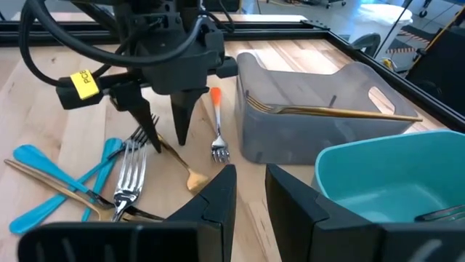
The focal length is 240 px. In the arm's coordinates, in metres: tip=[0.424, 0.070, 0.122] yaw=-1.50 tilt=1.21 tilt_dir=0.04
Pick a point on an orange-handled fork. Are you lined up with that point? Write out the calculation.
Orange-handled fork: pixel (216, 124)
Going straight down, the gripper lands: below the picture
Gap right in the picture ≈ -0.020 m
Gap up in the picture ≈ 0.188 m
Picture right, in the arm's axes = (cos(yaw), sin(yaw)) = (cos(-1.50), sin(-1.50)) = (0.071, -0.997)
Picture up, in the arm's axes = (-sin(yaw), cos(yaw)) = (0.997, 0.071)
Move = gap right × picture right + gap up × picture up = -0.020 × (0.071, -0.997) + 0.188 × (0.997, 0.071) = (0.186, 0.033) m
Goal = tip + move = (0.424, 0.070) + (0.186, 0.033) = (0.610, 0.103) m
Distance to move = √(0.186² + 0.033²) = 0.189 m
Lined up (within 0.02 m)? 0.189 ≥ 0.02, so no
